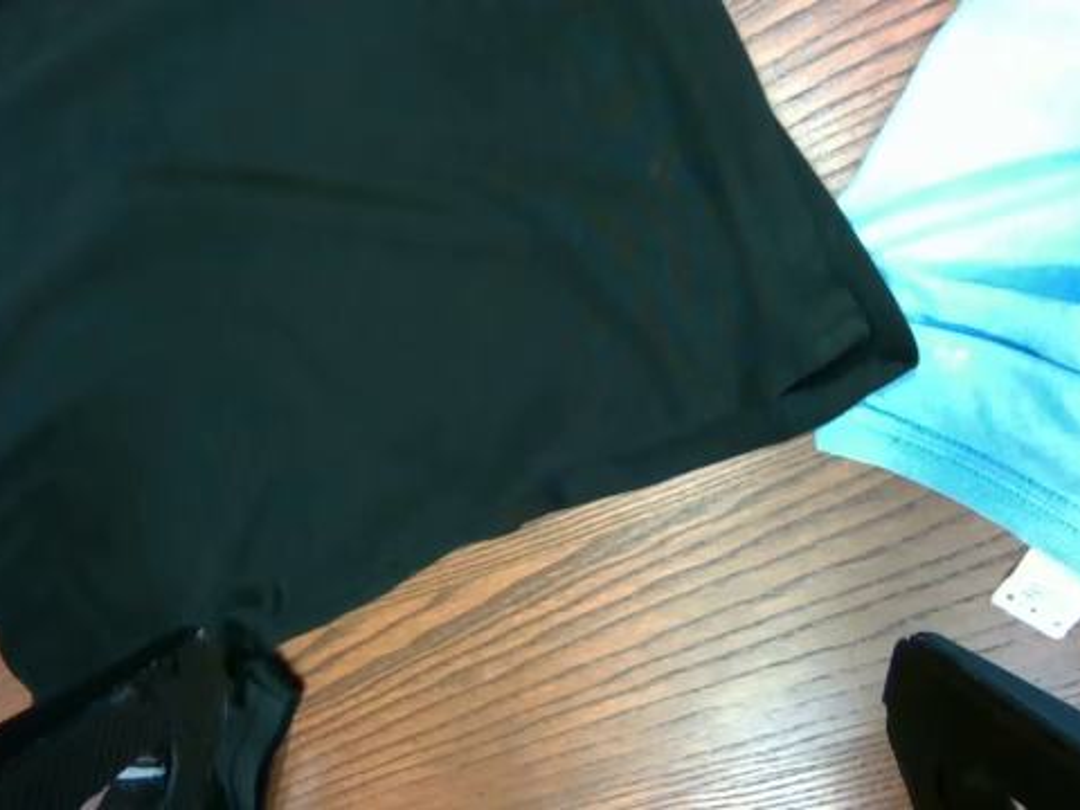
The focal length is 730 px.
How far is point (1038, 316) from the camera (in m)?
0.24
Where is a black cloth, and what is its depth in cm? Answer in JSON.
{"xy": [331, 280], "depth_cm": 35.4}
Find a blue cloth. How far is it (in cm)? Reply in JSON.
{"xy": [1063, 199], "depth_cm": 24.4}
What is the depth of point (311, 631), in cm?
38.8
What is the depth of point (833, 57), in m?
0.27
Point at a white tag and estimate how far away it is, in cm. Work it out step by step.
Pixel: (1042, 595)
Edge pixels: (1029, 621), (1065, 570)
Size in pixels = √((1065 − 1029)² + (621 − 570)²) = 62 px
Physical size ≈ 2.3 cm
Depth = focal length × physical size ÷ size in pixels = 730 × 2.3 ÷ 62 = 27.1 cm
